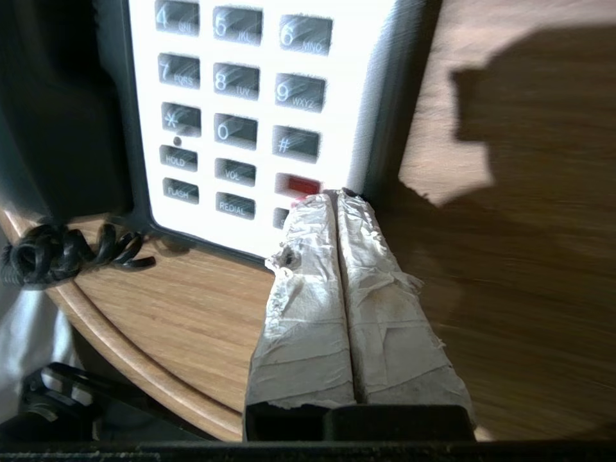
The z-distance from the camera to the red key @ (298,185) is 0.119 metres.
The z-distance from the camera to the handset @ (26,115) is 0.115 metres.
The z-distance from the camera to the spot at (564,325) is 0.137 metres.
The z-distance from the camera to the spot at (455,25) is 0.117 metres.
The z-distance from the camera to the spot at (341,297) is 0.090 metres.
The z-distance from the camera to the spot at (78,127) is 0.124 metres.
